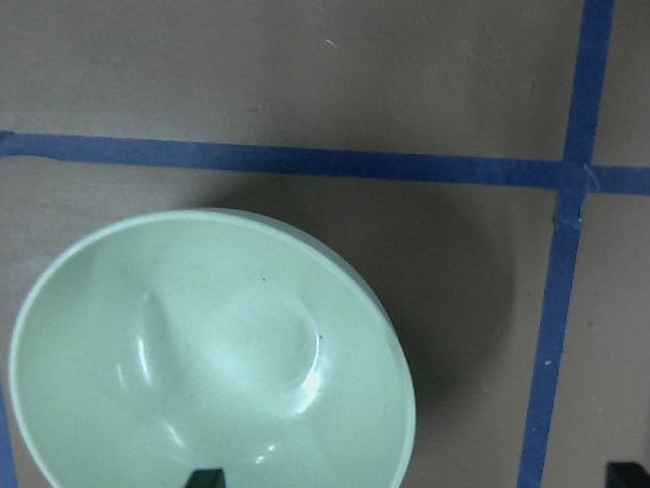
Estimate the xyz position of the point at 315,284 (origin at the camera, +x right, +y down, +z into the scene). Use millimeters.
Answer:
(-3, 15, 234)

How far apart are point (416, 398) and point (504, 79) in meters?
0.128

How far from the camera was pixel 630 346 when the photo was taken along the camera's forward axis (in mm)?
230

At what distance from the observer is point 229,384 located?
25.7cm

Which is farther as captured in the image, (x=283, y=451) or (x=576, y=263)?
(x=283, y=451)

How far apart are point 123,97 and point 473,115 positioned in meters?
0.127

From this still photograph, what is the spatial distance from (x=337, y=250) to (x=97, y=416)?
0.109m

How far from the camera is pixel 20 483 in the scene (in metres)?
0.297

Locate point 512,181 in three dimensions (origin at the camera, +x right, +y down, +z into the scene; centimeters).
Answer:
(6.7, -2.2, 22.0)

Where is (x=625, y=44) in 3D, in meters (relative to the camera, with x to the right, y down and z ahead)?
(0.099, -0.066, 0.201)

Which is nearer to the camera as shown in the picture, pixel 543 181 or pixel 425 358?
pixel 543 181

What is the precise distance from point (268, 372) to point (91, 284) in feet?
0.249

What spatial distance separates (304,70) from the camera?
22.1cm

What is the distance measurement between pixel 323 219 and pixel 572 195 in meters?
0.091

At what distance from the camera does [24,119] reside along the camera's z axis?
0.799 ft

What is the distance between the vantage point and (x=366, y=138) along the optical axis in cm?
22.4

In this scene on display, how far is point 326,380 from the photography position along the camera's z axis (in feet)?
0.808

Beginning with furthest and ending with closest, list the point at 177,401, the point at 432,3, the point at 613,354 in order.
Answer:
1. the point at 177,401
2. the point at 613,354
3. the point at 432,3

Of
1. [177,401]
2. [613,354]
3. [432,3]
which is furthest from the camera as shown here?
[177,401]

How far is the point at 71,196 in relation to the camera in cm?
25.0

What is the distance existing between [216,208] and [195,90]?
44mm

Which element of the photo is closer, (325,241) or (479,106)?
(479,106)

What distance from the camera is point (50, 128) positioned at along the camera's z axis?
24.3 centimetres
